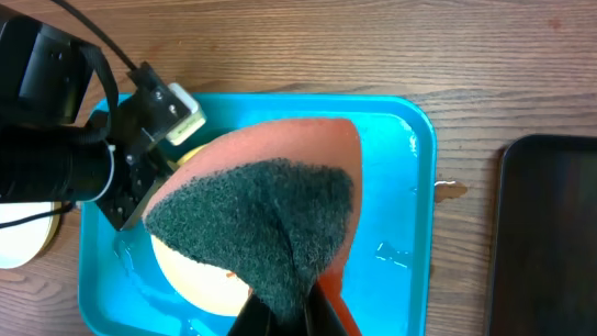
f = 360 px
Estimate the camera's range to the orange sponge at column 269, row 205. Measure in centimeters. About 8.2cm.
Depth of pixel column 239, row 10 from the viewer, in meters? About 0.400m.
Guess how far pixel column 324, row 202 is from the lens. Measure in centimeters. About 8.6cm.
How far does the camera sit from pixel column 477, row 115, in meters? About 0.336m.
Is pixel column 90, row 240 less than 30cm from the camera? No.
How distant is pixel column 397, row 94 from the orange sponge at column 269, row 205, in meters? About 0.304m.
